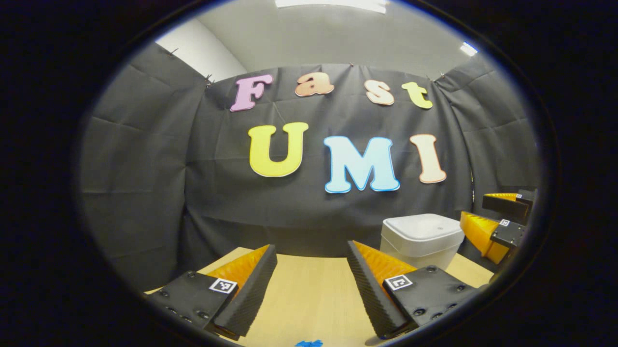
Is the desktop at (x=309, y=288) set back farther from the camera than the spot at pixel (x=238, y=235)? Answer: Nope
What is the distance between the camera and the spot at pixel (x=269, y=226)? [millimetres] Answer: 779 millimetres
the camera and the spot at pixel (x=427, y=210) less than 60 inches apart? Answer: Yep
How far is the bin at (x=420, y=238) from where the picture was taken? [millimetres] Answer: 265 millimetres
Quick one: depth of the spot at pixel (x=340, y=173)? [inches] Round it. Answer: 30 inches
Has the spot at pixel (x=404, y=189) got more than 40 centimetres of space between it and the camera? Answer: Yep
